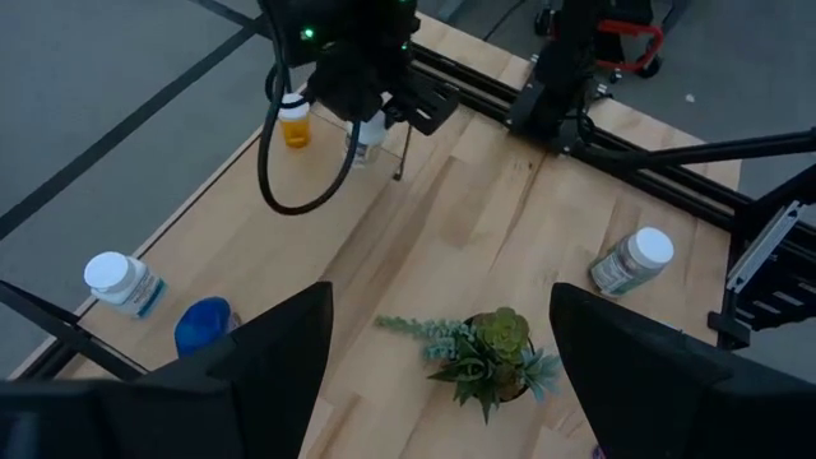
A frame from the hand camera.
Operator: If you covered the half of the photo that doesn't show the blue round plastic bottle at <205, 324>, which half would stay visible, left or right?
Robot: Left.
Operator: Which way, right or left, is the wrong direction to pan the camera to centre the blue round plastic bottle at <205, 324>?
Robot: Right.
